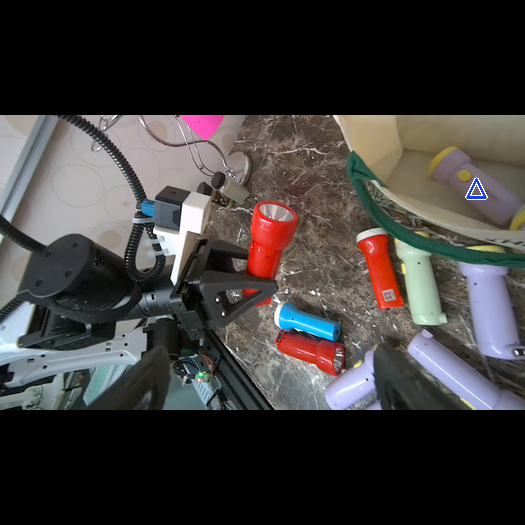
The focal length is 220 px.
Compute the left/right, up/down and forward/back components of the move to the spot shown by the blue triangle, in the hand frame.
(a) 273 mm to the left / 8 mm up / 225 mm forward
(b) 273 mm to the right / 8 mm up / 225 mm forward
b
